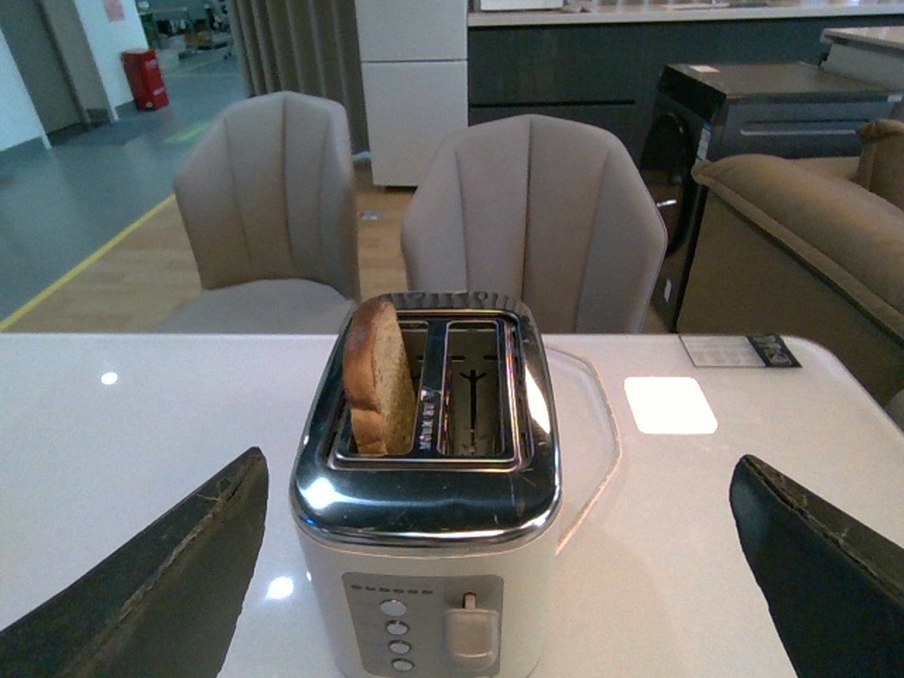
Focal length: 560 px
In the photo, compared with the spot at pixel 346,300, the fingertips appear lower.
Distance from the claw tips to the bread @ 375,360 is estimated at 24 cm.
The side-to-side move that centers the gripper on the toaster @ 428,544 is 2 cm to the left.
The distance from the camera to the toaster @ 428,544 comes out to 27 cm.
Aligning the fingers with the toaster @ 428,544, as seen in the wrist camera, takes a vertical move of 15 cm down.
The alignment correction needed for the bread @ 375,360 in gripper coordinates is 5 cm to the left and 10 cm down.
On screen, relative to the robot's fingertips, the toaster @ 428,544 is lower.
